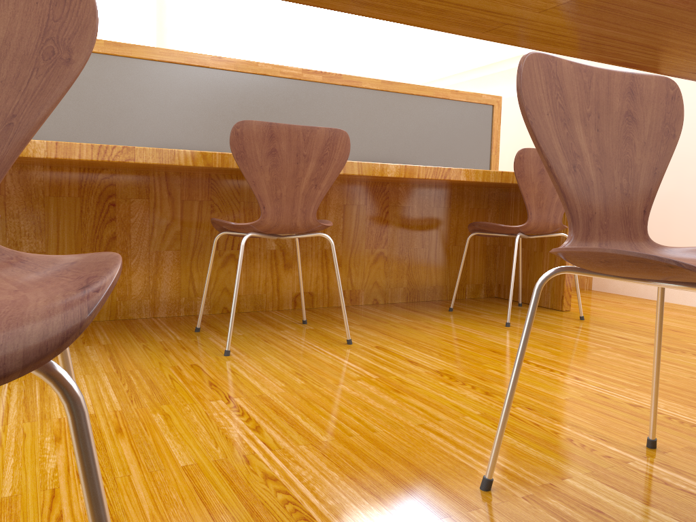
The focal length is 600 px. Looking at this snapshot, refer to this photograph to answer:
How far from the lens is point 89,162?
1842mm

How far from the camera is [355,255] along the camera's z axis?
2.70 meters

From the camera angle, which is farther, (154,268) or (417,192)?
(417,192)

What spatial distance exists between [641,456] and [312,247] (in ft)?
5.55

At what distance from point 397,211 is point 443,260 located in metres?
0.36

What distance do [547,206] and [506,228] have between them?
0.19m

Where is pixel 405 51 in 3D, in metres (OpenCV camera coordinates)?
(0.49, -1.79, 5.17)

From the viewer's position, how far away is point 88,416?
0.36 m

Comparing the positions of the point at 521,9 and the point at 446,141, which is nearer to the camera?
the point at 521,9

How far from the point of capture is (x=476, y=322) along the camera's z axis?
2.39 meters

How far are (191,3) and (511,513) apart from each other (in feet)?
16.5

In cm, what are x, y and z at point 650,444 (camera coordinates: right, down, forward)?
(58, 35, 115)

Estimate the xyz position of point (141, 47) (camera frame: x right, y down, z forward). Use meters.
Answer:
(-0.77, -0.79, 2.24)

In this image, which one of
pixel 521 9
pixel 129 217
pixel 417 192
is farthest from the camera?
pixel 417 192

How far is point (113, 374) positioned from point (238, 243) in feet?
3.22

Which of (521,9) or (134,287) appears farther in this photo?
(134,287)

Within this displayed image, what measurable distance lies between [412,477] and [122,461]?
1.62 feet

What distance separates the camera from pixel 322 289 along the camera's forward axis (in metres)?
2.64

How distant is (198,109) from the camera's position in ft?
7.76

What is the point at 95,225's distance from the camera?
2186 millimetres

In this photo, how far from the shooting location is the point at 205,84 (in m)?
2.37

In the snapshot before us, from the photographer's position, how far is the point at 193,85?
2348 mm

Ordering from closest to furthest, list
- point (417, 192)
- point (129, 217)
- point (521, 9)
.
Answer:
point (521, 9) < point (129, 217) < point (417, 192)
